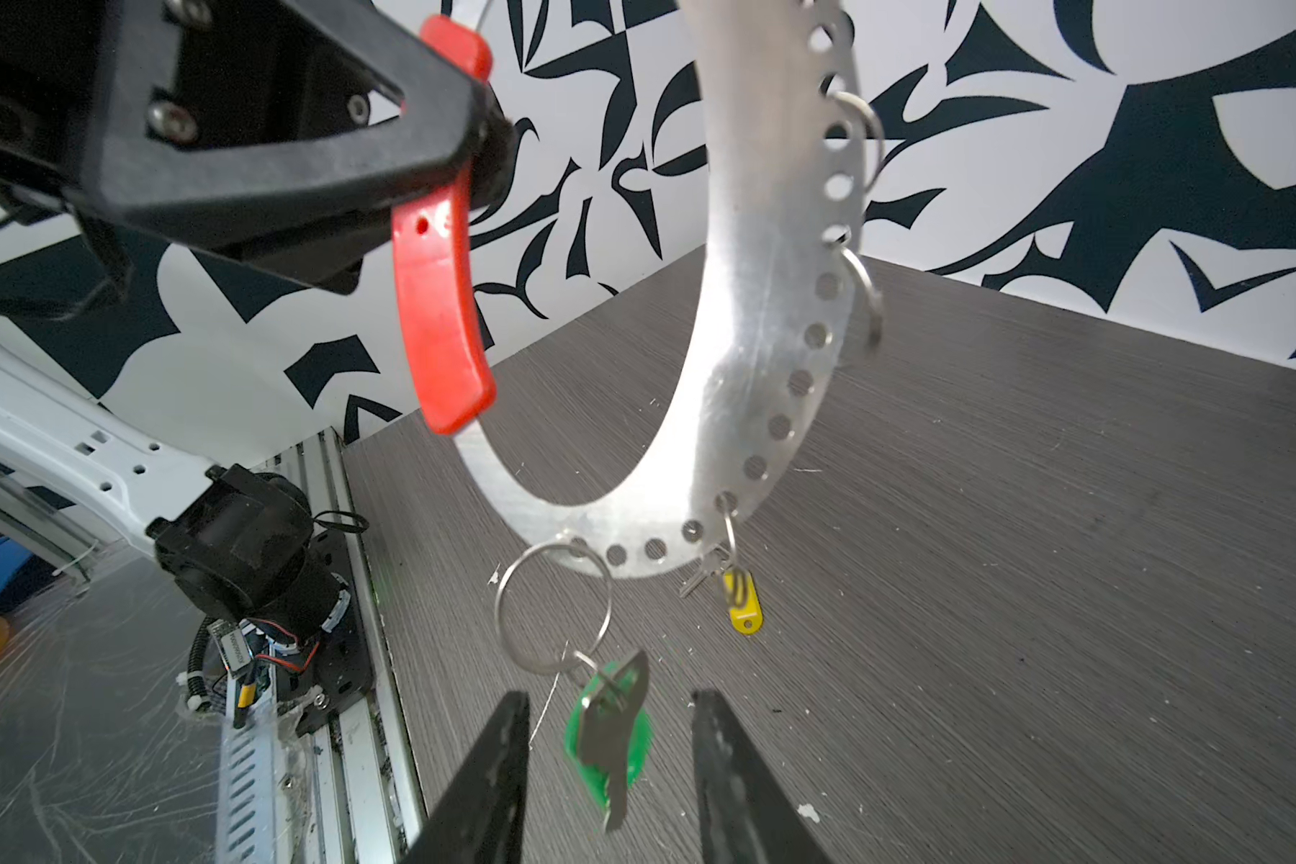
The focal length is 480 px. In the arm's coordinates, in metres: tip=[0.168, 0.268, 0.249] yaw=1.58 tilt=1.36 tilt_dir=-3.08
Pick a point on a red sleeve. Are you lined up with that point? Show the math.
Red sleeve: at (440, 313)
Where the gripper would land, going straight down: below the image
Error right in the image ≈ -0.021 m
Error up in the image ≈ 0.053 m
Image right, in the arm's axes = (cos(yaw), sin(yaw)) = (cos(1.58), sin(1.58)) = (-0.009, 1.000)
Image up, in the arm's axes = (-sin(yaw), cos(yaw)) = (-1.000, -0.009)
Move = error right × image right + error up × image up = -0.021 × (-0.009, 1.000) + 0.053 × (-1.000, -0.009) = (-0.053, -0.021) m
New position = tip + move = (0.168, 0.268) + (-0.053, -0.021) = (0.115, 0.247) m
Length of the move = √((-0.053)² + (-0.021)²) = 0.057 m
Lined up (within 0.02 m)? 0.057 ≥ 0.02, so no
